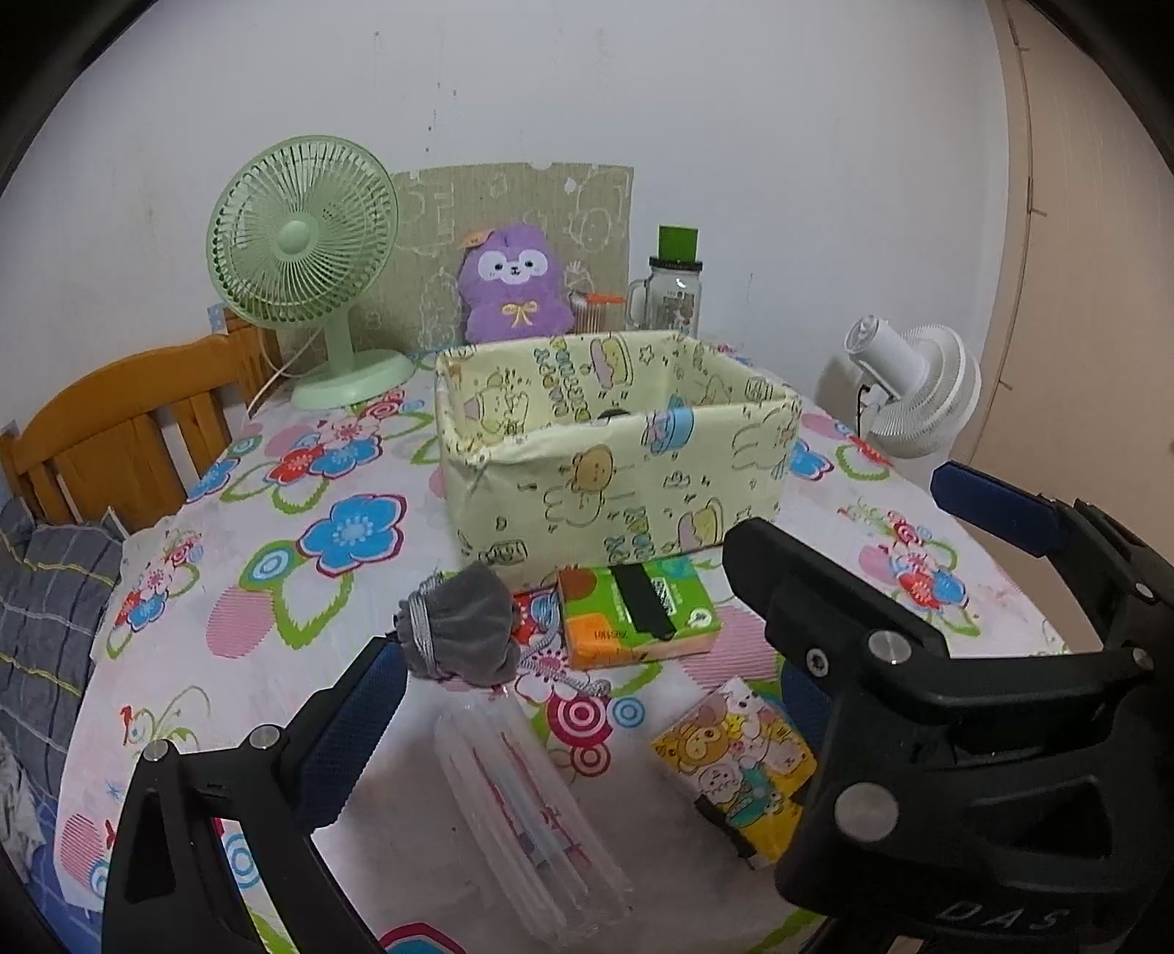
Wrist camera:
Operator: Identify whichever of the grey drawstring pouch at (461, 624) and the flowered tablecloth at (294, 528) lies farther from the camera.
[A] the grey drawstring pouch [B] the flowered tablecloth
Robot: B
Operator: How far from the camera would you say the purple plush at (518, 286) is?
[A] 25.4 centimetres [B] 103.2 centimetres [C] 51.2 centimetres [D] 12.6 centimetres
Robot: C
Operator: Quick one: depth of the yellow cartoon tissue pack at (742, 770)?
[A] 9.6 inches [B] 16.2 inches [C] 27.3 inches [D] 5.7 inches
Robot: D
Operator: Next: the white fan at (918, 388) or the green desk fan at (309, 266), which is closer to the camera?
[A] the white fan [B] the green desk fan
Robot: B
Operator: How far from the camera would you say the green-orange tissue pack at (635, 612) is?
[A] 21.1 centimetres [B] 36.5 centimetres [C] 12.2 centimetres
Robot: A
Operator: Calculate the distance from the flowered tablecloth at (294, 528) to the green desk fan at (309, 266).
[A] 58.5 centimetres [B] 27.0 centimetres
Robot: B
